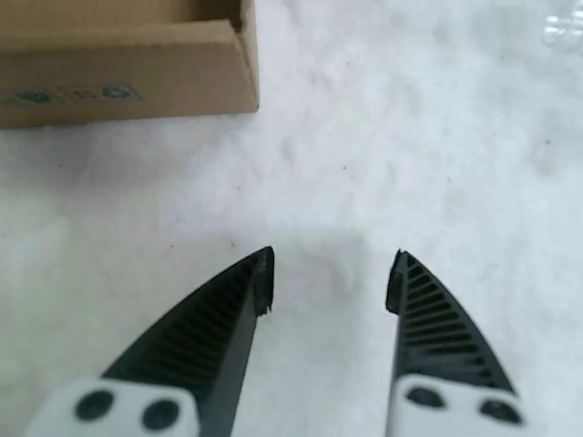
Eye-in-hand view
[request] How far is point (41, 167) from where the picture was taken? Roughly is fine. Spell it out.
[reply] one hundred seventy-two millimetres
[request] How far is point (371, 144) from me, looking through this camera? Roughly is fine. Spell it out.
[reply] one hundred seventy-six millimetres
[request] What's the spatial distance between point (475, 144) and point (329, 416)? Roughly is fine. Spell it out.
[reply] one hundred twenty-seven millimetres
[request] What depth does the camera see point (329, 416) at? Roughly is fine. Spell it out.
[reply] one hundred sixty-one millimetres
[request] Estimate the distance between the camera and point (475, 144). Roughly is fine. Spell it out.
[reply] one hundred seventy-six millimetres
